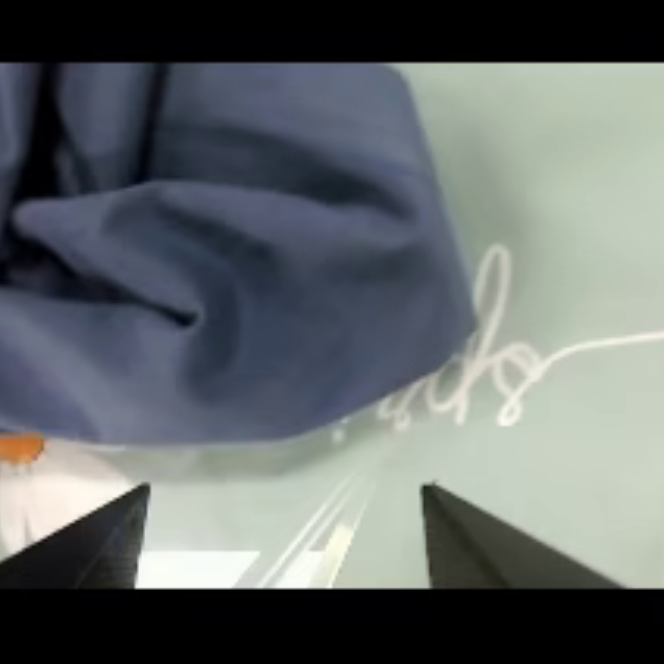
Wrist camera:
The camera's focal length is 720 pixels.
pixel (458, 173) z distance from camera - 0.182 m
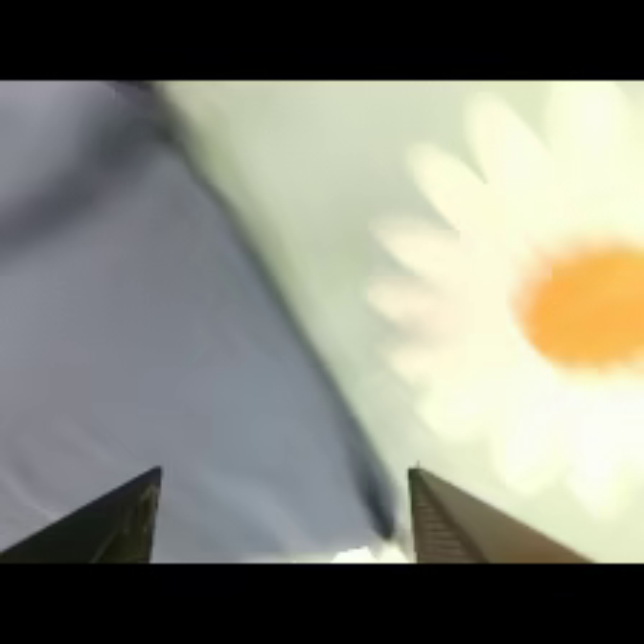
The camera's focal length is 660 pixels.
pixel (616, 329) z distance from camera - 0.177 m
